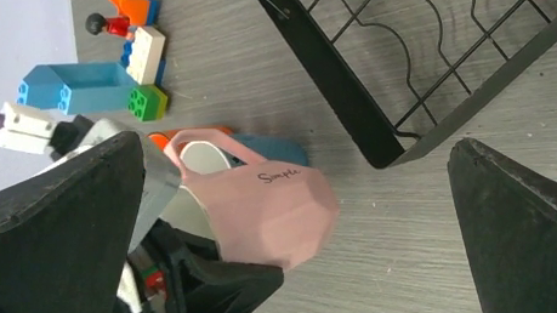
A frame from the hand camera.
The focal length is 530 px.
gripper has to go right for the dish rack at [413, 33]? Return JSON. Answer: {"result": true}
Would the hand remain short of the dish rack at [413, 33] following a 20 inches forward move along its axis? Return JSON. Answer: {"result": false}
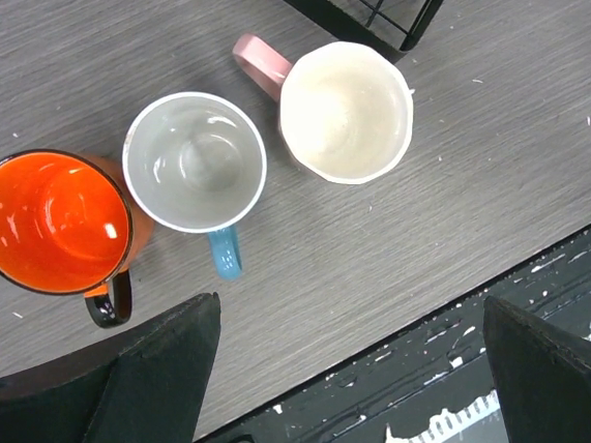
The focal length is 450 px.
gripper has to go right for the dish rack at [384, 25]? Return JSON. Answer: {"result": true}
Would the hand remain short of the orange cup at [60, 225] following a 10 inches forward move along its axis? Return JSON. Answer: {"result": false}
